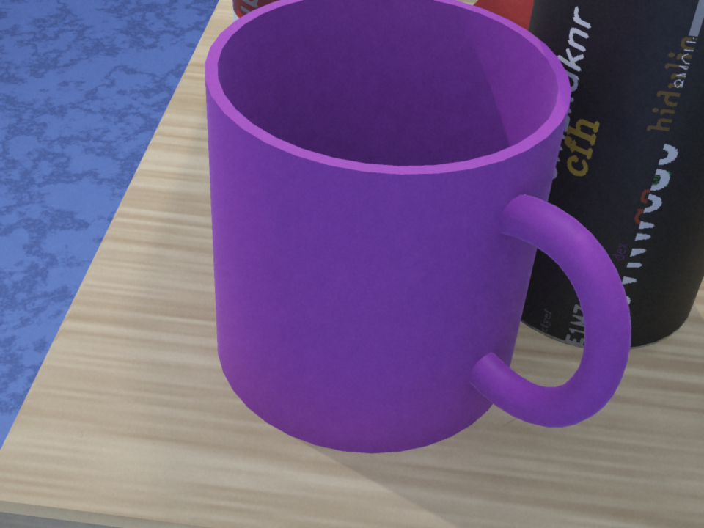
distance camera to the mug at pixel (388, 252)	221 mm
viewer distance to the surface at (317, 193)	214 mm
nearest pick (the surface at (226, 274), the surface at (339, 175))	the surface at (339, 175)
